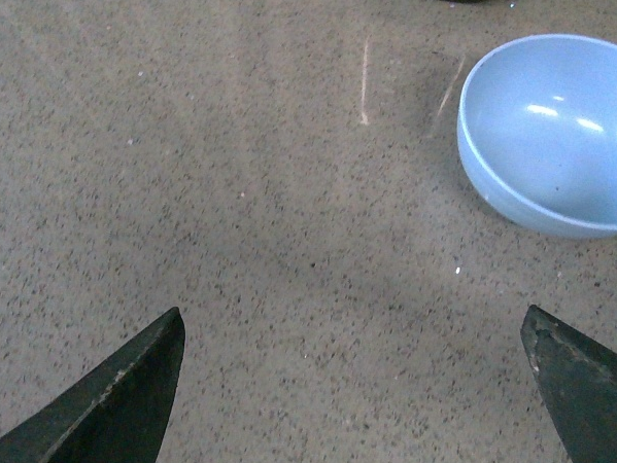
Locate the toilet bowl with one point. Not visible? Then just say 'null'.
null
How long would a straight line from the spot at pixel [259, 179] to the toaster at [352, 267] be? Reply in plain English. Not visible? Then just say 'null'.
null
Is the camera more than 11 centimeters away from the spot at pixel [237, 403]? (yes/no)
yes
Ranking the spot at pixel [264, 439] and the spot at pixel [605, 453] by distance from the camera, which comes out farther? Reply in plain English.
The spot at pixel [264, 439] is further away.
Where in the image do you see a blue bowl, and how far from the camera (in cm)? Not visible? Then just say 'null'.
[557, 136], 28.7 centimeters
